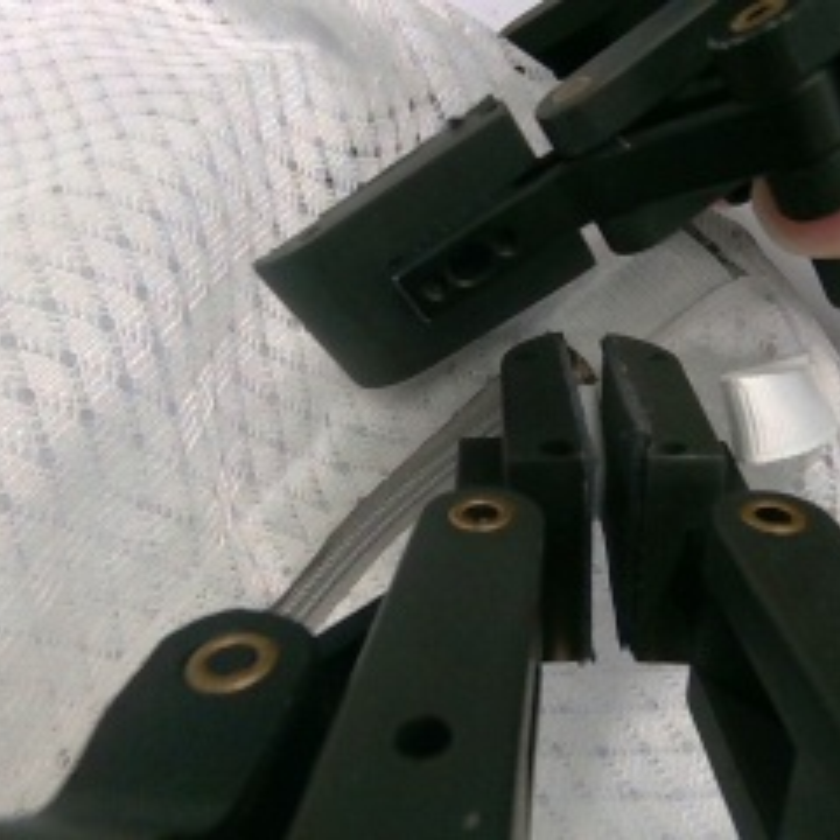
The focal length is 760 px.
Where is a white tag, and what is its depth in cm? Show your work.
Position in the image: (775, 404)
Edge pixels: (764, 364), (793, 458)
Span in pixels = sqrt((793 - 764)**2 + (458 - 364)**2) = 98 px
Real span ~ 1.6 cm
Depth = focal length * real span / span in pixels = 760 * 1.6 / 98 = 12.4 cm
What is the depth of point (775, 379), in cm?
12.5
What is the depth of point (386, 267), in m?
0.106
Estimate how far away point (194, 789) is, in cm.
4.9
